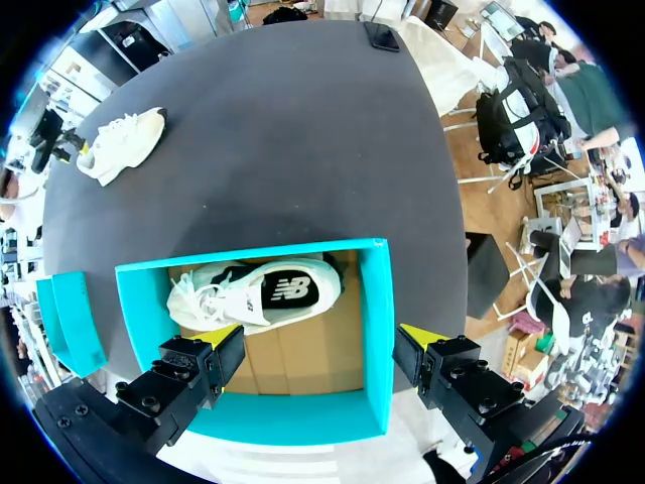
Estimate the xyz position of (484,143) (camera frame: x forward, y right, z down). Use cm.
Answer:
(72.7, 80.5, -50.9)

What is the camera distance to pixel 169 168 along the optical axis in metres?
0.34

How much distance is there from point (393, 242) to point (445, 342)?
298mm

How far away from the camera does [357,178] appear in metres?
0.35

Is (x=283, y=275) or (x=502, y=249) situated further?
(x=502, y=249)

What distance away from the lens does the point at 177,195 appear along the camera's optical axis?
13.40 inches

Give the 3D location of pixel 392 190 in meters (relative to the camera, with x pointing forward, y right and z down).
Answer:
(0.356, 0.128, -0.101)

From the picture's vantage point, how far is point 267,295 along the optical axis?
302 millimetres

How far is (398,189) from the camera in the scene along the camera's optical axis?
35.7 cm

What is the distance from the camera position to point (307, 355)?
0.35 meters

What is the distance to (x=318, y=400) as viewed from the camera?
32.8 centimetres

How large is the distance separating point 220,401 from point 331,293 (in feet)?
1.12

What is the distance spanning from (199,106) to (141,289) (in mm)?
392

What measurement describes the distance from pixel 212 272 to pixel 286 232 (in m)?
0.14

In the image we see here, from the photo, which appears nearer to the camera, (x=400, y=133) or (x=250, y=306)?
(x=250, y=306)

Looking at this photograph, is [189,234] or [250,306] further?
[189,234]

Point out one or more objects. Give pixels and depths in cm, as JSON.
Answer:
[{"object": "shoebox", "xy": [378, 334], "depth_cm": 25.6}]

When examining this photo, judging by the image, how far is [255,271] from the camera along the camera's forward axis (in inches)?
9.82
